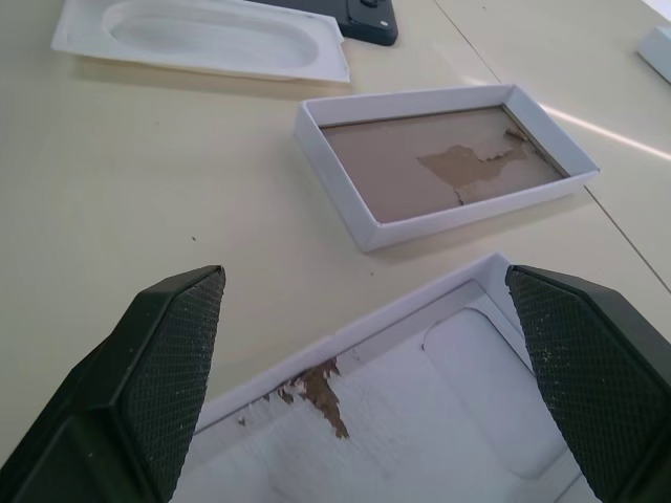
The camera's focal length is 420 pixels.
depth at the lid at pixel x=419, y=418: 168 mm.
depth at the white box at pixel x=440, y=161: 272 mm.
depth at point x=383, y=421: 164 mm.
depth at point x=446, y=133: 290 mm.
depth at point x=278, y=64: 284 mm.
